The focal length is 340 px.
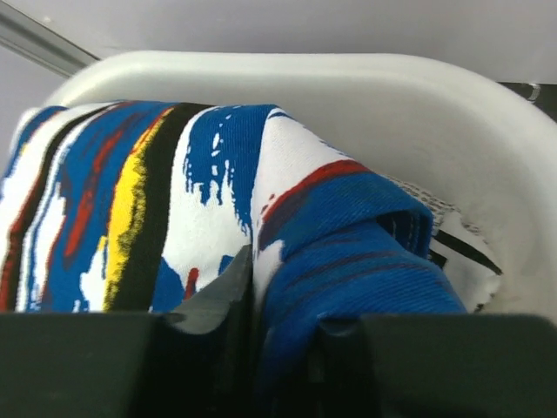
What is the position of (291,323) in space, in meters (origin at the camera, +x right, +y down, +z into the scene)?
(0.002, 0.024, 0.073)

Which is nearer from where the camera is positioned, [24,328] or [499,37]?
[24,328]

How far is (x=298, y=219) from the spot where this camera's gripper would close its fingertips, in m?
0.063

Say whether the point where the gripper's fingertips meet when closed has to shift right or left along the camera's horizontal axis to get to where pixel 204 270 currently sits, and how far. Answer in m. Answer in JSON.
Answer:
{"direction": "left", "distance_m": 0.026}

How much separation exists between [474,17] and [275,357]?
212 mm

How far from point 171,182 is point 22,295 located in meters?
0.089

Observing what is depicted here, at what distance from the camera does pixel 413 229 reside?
106 mm

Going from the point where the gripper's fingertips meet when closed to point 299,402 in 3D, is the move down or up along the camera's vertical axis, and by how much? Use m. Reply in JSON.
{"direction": "down", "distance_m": 0.023}

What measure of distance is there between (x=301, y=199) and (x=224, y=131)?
0.056m

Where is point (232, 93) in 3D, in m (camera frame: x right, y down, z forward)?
(-0.024, -0.060, 0.171)

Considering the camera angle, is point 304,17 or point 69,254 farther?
point 304,17

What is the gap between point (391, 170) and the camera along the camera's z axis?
0.571 ft

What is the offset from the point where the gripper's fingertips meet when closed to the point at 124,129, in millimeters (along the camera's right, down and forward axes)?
(-67, -56, 1)

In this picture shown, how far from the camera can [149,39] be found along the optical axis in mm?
308

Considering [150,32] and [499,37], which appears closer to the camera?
[499,37]

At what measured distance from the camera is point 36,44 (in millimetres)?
333

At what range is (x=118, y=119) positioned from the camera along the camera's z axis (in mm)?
155

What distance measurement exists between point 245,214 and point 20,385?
0.314 feet

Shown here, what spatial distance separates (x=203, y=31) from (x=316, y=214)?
0.244m

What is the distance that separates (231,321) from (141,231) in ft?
0.249

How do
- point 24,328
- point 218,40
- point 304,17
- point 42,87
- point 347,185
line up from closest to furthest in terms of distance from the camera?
point 24,328
point 347,185
point 304,17
point 218,40
point 42,87

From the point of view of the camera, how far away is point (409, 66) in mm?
120

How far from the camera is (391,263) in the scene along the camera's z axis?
0.251 ft

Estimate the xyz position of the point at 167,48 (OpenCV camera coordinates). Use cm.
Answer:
(-10.6, -15.5, 31.9)

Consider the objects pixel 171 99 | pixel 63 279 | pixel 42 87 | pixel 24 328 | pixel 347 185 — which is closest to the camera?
pixel 24 328

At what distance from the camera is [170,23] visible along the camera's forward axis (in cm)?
26.9

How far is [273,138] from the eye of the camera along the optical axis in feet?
0.378
